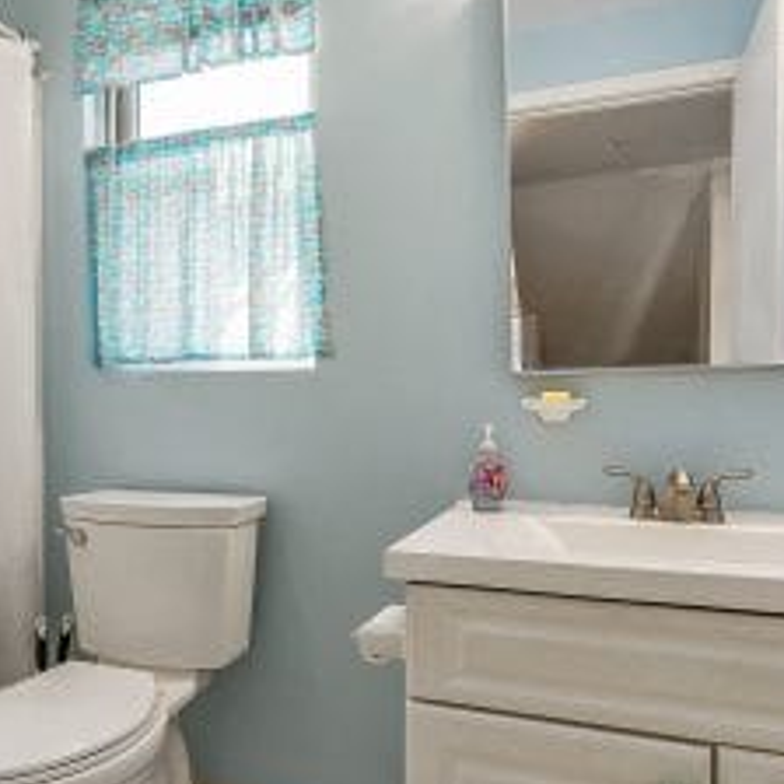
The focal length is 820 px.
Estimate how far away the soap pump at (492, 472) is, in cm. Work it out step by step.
Endpoints: (489, 423), (489, 510)
Physical size ≈ 15.8 cm
Apparent size = 510 − 423 = 87 px
Distance = focal length × physical size / apparent size = 820 × 15.8 / 87 = 148.9 cm
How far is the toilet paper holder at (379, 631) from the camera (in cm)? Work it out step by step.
Endpoints: (383, 606), (383, 664)
Physical size ≈ 8.9 cm
Apparent size = 664 − 606 = 58 px
Distance = focal length × physical size / apparent size = 820 × 8.9 / 58 = 125.8 cm
